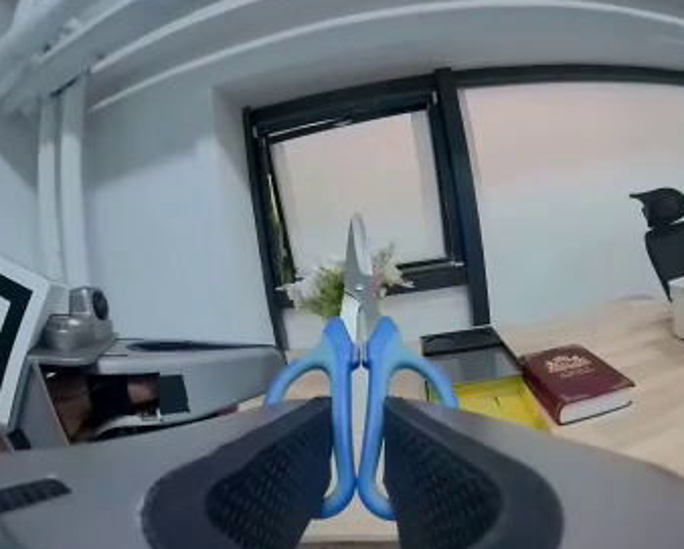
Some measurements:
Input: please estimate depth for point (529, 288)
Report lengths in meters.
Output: Approx. 1.24 m
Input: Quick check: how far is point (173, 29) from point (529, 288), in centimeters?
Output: Approx. 186 cm
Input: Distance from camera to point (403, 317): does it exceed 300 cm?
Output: No
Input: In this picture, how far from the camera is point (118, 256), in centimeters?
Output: Approx. 121 cm
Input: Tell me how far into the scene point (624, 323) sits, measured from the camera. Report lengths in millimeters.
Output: Approx. 733 mm
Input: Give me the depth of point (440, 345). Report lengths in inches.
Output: Approx. 30 in
